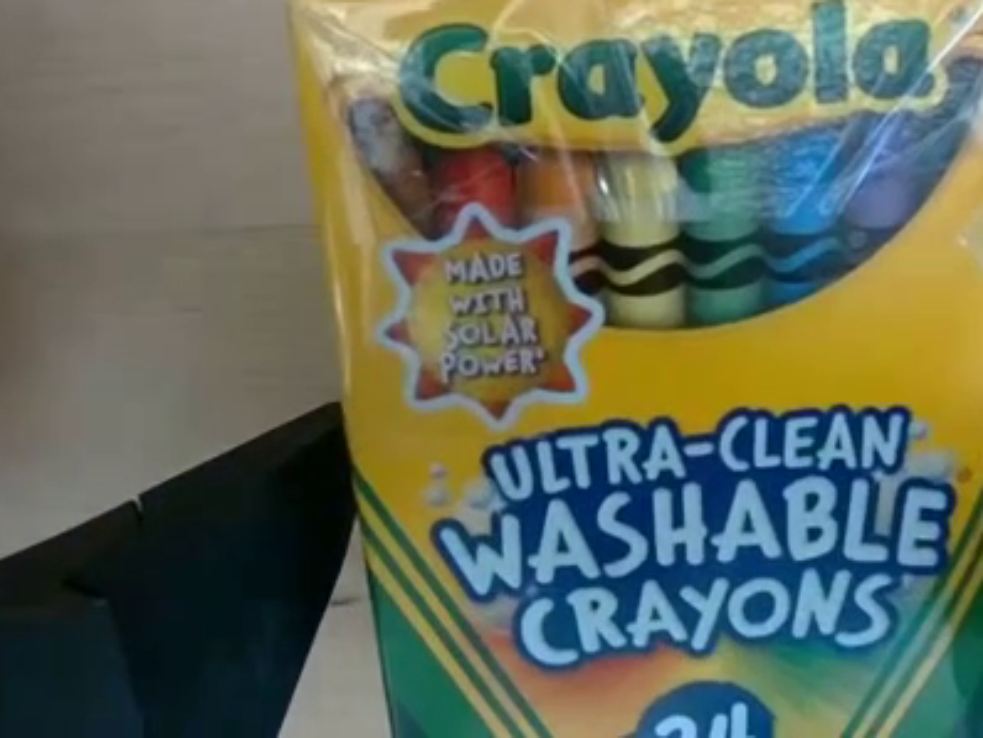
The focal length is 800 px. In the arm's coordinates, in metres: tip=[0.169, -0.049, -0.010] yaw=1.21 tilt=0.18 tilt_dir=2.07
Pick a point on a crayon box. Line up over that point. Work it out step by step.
Crayon box: at (682, 319)
Where the gripper would land: (639, 440)
Error right in the picture ≈ -0.003 m
Error up in the picture ≈ 0.024 m
Picture right, in the arm's axes = (cos(yaw), sin(yaw)) = (cos(1.21), sin(1.21)) = (0.353, 0.936)
Picture up, in the arm's axes = (-sin(yaw), cos(yaw)) = (-0.936, 0.353)
Move = error right × picture right + error up × picture up = -0.003 × (0.353, 0.936) + 0.024 × (-0.936, 0.353) = (-0.024, 0.006) m
Goal = tip + move = (0.169, -0.049) + (-0.024, 0.006) = (0.145, -0.043) m
Distance to move = √((-0.024)² + 0.006²) = 0.025 m
Already lined up (within 0.02 m)? 0.025 ≥ 0.02, so no
